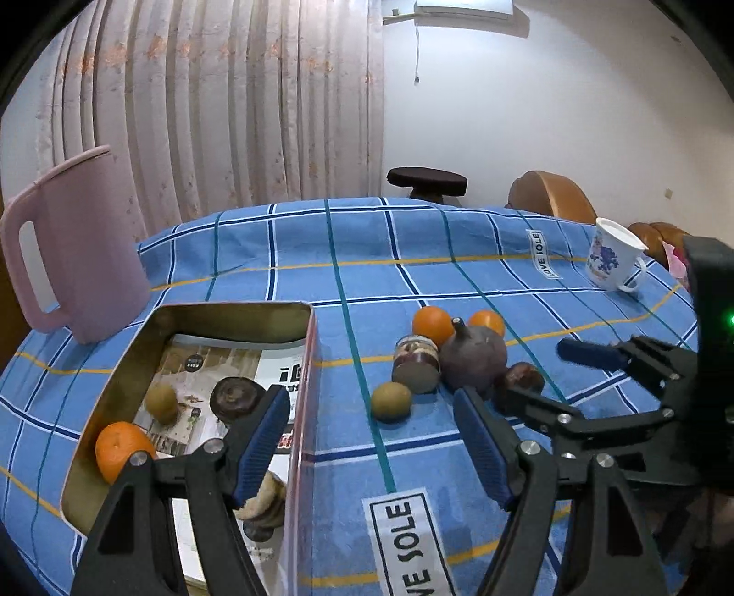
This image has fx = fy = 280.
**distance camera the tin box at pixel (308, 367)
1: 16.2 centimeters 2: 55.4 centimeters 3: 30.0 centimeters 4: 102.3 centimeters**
1

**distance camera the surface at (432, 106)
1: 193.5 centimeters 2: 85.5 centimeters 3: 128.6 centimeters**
1

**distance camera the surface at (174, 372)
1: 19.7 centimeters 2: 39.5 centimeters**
1

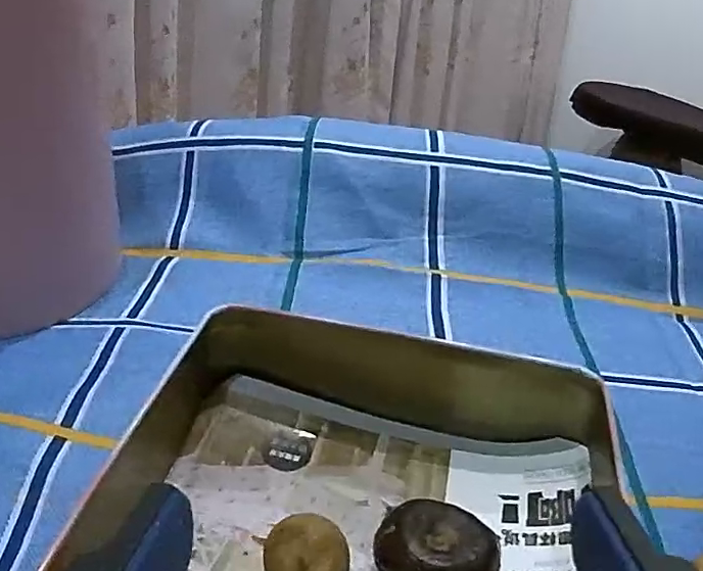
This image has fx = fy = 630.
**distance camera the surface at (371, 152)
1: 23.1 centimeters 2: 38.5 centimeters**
2

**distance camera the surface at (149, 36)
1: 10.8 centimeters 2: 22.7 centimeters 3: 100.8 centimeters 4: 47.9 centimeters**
3

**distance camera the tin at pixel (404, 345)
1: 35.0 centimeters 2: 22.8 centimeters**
2

